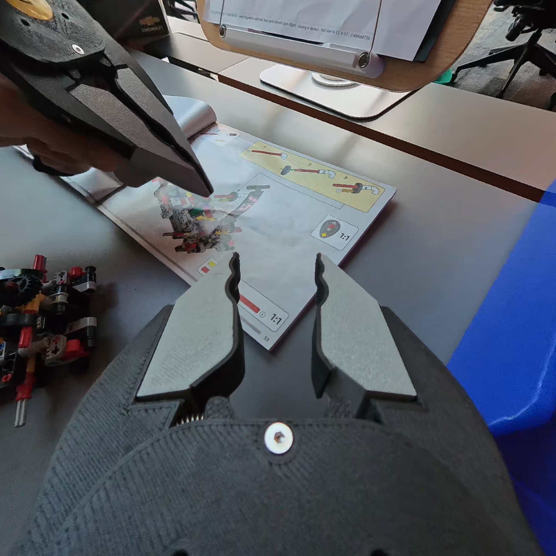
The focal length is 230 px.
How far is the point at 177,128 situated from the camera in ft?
0.63

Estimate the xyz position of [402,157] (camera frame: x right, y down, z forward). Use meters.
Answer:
(0.140, -0.135, 0.263)

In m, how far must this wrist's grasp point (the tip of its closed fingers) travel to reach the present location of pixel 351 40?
0.25

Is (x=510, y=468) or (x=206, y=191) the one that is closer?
(x=510, y=468)

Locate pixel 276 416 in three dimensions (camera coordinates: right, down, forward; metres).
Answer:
(-0.001, 0.086, 0.146)

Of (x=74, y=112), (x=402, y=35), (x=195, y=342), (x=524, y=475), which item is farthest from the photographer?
(x=402, y=35)

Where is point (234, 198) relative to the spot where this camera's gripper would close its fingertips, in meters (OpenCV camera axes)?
(-0.045, -0.069, 0.090)

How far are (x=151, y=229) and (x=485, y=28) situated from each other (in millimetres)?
3551

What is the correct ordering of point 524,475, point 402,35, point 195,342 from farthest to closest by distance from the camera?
point 402,35, point 524,475, point 195,342

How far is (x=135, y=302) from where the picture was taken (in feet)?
0.64

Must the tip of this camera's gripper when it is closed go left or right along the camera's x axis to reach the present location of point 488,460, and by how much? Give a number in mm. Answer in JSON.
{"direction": "right", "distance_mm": 46}

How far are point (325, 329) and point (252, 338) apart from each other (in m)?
0.10

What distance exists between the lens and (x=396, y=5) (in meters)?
0.21

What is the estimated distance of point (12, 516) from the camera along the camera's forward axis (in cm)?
13.0

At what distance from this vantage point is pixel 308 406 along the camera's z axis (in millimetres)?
147

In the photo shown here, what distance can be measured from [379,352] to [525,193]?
10.89 inches

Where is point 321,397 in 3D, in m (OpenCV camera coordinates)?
(0.028, 0.076, 0.149)

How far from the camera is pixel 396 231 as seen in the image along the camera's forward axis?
21.2 centimetres

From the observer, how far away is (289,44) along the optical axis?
253 millimetres

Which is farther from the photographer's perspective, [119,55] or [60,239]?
[60,239]

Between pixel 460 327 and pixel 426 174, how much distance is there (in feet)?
0.55

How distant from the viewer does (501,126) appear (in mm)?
279

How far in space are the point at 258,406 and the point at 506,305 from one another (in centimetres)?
15.1

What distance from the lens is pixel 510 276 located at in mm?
151

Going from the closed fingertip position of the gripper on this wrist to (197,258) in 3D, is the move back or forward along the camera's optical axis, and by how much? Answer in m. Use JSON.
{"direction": "forward", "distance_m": 0.055}

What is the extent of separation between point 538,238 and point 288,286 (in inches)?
6.48

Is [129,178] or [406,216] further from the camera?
[406,216]
